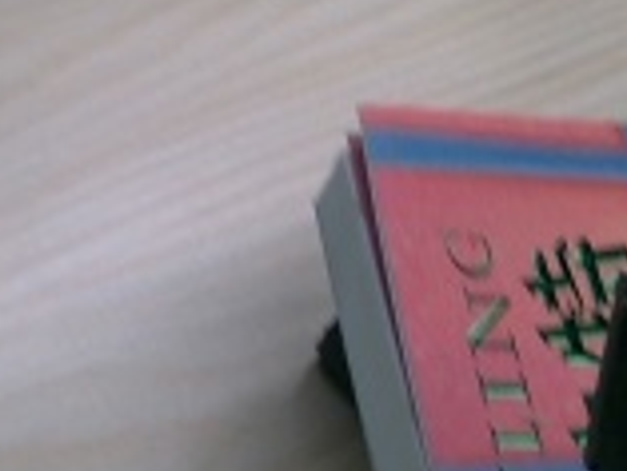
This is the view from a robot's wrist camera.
Input: How far does the camera sit from the spot at pixel (41, 185) in cm? Number only.
Output: 22.5
Input: Find the distance between the spot at pixel (373, 117) and the camera. Report lengths in cm. Number only.
Output: 17.1
Input: Find the distance between the spot at pixel (169, 205) and the camera. Report lengths in cm. Number only.
Output: 23.4
Input: distance from camera to the spot at pixel (541, 313) in cm? Number only.
Output: 15.7
Input: Report the depth value at the spot at pixel (473, 233). Report lengths in cm. Number only.
Output: 16.2
Input: Say the depth of the spot at pixel (185, 29). Report lengths in cm. Number only.
Output: 27.2
